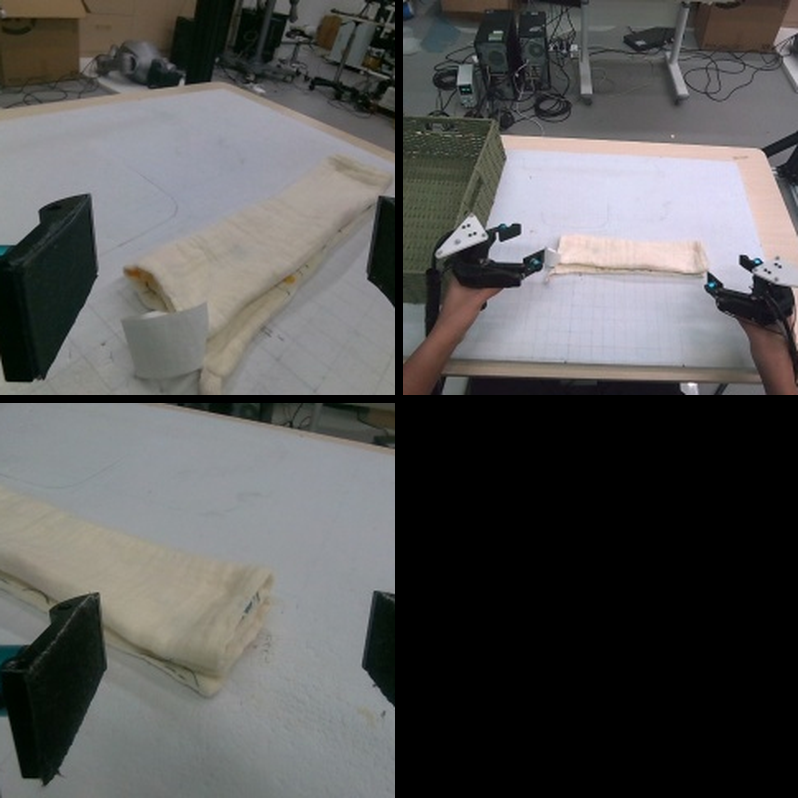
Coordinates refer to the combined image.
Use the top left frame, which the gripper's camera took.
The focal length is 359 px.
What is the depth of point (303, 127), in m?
0.546
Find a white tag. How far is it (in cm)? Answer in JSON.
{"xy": [167, 340], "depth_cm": 17.2}
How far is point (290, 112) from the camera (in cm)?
59.7
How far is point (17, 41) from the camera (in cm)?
204.4
